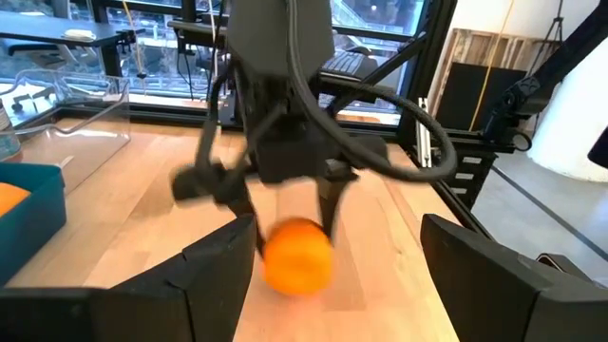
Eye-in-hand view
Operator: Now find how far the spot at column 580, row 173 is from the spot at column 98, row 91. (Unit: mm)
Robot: 3108 millimeters.
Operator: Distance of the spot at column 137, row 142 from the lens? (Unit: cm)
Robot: 57.1 centimeters.
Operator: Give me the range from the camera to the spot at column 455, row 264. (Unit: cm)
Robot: 8.5 centimeters.
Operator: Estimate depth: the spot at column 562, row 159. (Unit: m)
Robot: 2.415 meters.
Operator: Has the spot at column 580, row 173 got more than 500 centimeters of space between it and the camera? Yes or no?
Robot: No.
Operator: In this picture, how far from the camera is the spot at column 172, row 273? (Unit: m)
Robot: 0.065 meters.
